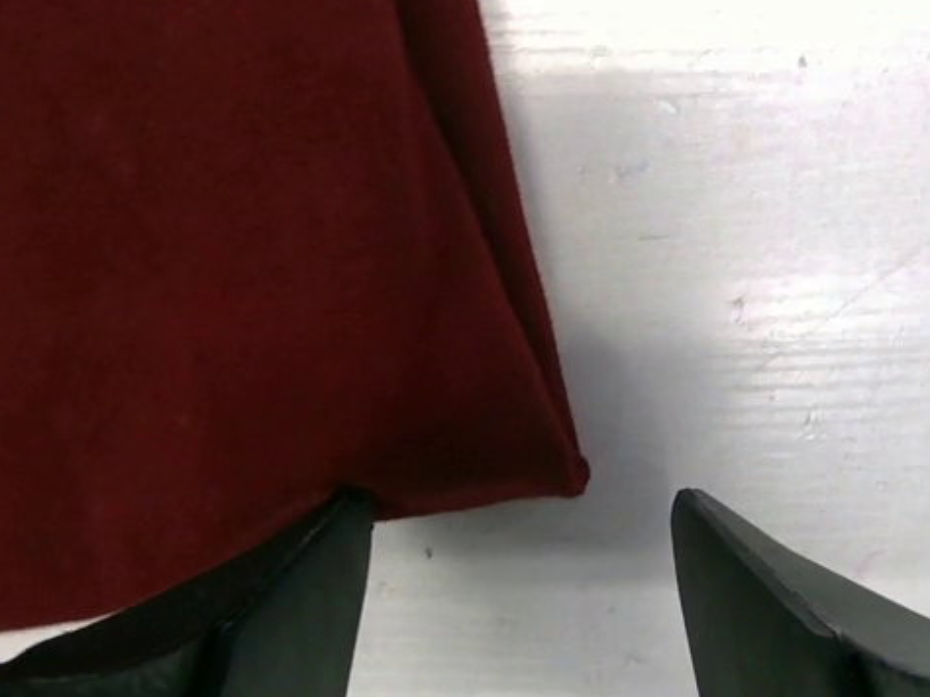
The left-right offset of the maroon cloth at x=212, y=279 with respect to the end effector is 0.05 meters to the left.
The approach-axis offset between the TCP and the maroon cloth is 0.02 meters.
